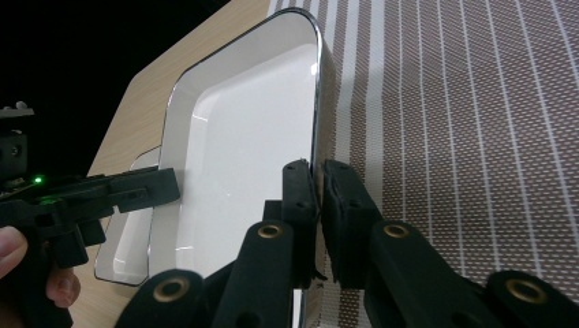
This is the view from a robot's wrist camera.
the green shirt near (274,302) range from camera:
green shirt not found
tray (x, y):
(247,144)
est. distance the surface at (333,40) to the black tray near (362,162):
not in view
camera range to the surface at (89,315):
0.352 meters
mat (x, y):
(466,137)
